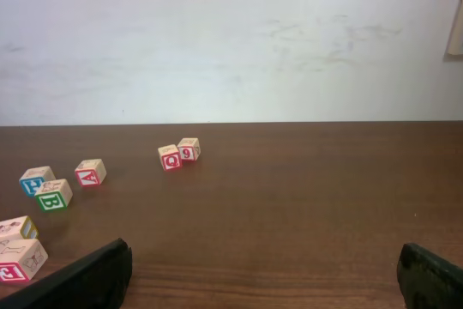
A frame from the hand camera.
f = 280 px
L/R offset to the plain-topped block at <91, 168> from the tips?
A. right 26.3cm B. left 26.3cm
Answer:
B
Is the plain-topped block at <91, 168> beyond where the jaws end up after a 43cm advance along their pointing direction?
A. No B. Yes
Answer:
A
